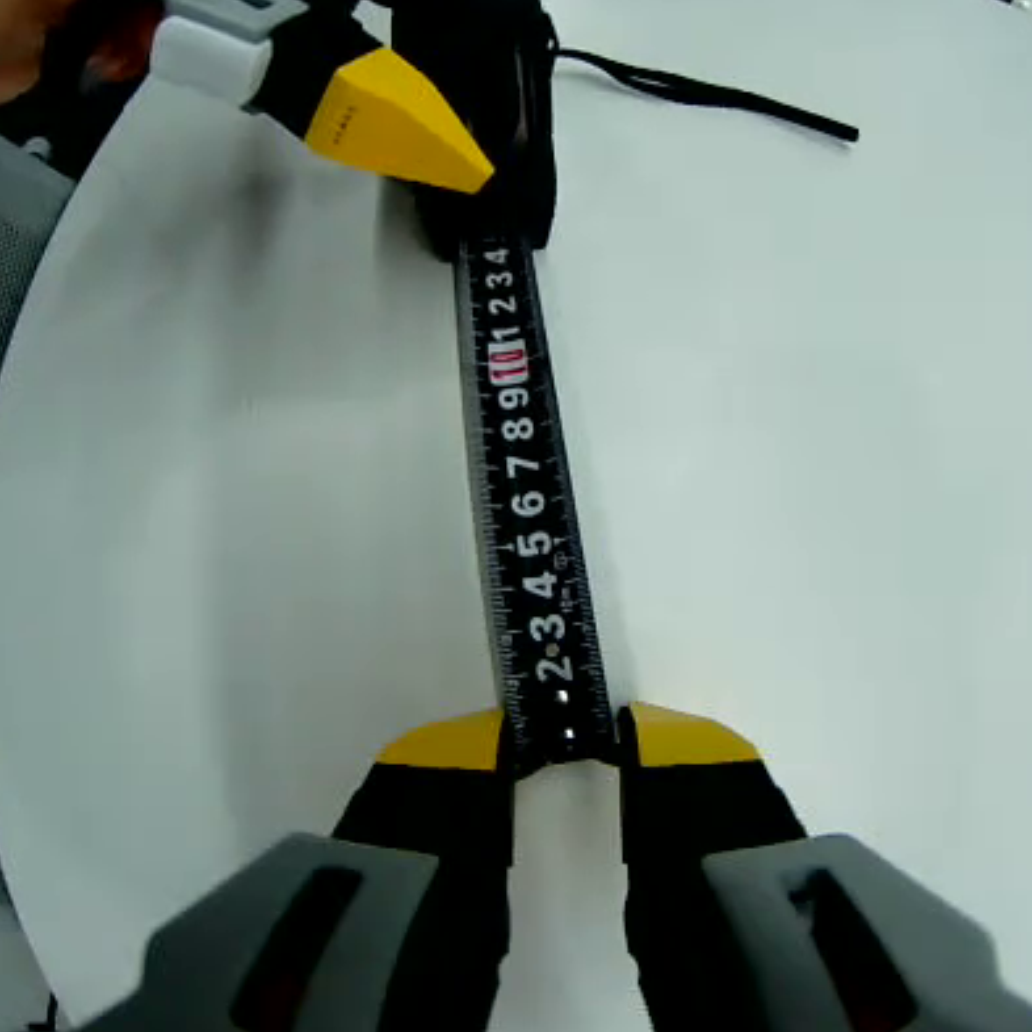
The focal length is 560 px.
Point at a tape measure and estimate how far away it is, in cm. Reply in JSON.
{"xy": [544, 636], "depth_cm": 11.5}
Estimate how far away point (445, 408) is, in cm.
15.5
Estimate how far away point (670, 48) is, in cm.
22.9
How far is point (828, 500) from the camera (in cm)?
14.4
